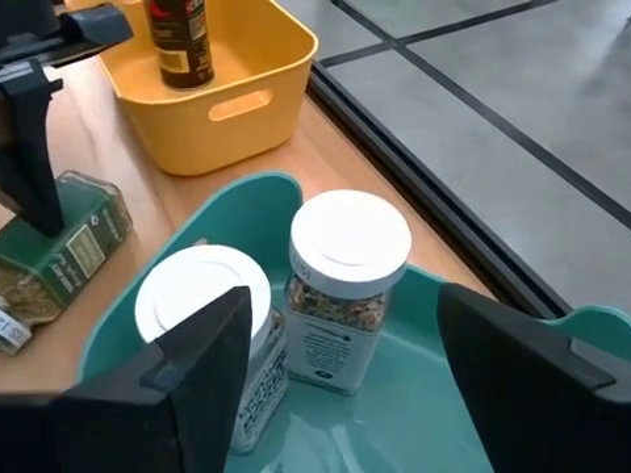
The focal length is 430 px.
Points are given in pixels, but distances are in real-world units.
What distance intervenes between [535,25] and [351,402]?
2.81 m

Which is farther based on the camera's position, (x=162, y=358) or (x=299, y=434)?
(x=299, y=434)

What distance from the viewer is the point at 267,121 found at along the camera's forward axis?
31.7 centimetres

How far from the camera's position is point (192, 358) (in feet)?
0.23

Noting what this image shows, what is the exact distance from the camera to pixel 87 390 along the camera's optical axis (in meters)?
0.06

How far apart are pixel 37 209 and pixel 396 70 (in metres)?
2.08

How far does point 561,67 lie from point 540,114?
1.539 feet

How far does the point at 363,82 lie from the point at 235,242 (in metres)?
1.92

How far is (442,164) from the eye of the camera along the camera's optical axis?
1.66m

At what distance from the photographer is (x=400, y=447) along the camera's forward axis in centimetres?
21.9

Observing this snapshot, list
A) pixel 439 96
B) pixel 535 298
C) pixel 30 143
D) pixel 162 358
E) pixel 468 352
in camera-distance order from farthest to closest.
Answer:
pixel 439 96 → pixel 535 298 → pixel 30 143 → pixel 468 352 → pixel 162 358

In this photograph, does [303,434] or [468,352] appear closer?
[468,352]

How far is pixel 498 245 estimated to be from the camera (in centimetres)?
28.5

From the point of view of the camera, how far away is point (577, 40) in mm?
2337

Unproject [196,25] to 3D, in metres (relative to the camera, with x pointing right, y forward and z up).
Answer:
(-0.101, 0.355, 0.180)

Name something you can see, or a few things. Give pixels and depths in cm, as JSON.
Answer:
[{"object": "teal bin", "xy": [417, 401], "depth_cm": 23.3}]

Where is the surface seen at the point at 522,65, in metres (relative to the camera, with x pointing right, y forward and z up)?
(1.038, 2.153, 0.863)

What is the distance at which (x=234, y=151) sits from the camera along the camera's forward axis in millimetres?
322
